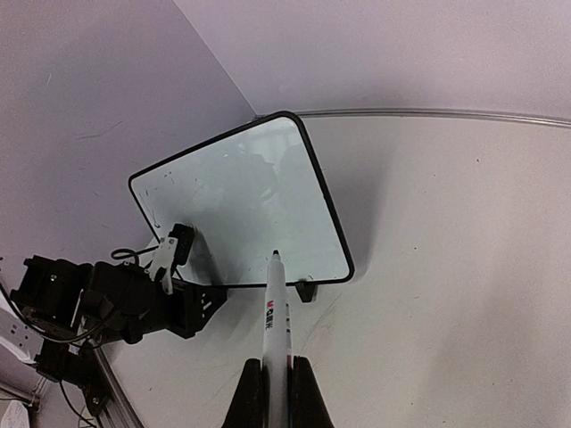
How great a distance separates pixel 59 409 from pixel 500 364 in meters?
0.83

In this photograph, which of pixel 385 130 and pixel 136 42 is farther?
pixel 136 42

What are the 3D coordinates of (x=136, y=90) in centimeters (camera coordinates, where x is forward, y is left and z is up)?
(65.6, 34.7, 30.3)

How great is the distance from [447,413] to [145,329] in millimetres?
347

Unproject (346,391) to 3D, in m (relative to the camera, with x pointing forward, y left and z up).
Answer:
(0.294, -0.074, -0.195)

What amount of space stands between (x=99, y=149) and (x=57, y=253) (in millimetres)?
265

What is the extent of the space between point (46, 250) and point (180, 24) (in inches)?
26.12

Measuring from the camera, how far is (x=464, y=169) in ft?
1.28

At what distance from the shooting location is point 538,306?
0.23m

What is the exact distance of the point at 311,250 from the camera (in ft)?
1.15

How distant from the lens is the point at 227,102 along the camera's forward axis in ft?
2.77

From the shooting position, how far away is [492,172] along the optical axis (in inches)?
14.14

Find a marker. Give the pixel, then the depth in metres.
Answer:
(276, 303), 0.114 metres

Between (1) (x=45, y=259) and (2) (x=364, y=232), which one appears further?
(2) (x=364, y=232)

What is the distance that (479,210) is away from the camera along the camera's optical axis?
13.39 inches

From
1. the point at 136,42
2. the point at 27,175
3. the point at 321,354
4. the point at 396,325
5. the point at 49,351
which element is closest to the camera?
the point at 396,325

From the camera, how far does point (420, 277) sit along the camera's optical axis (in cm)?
33.5

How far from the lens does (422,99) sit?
0.53m
